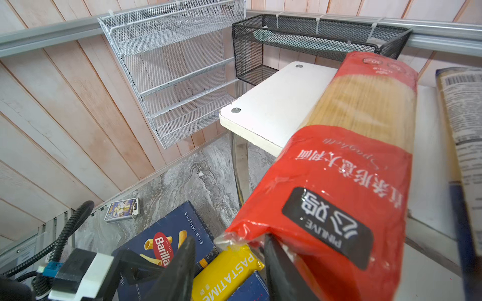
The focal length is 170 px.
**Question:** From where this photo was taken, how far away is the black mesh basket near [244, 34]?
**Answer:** approximately 415mm

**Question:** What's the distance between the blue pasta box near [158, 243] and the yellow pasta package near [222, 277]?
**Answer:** approximately 158mm

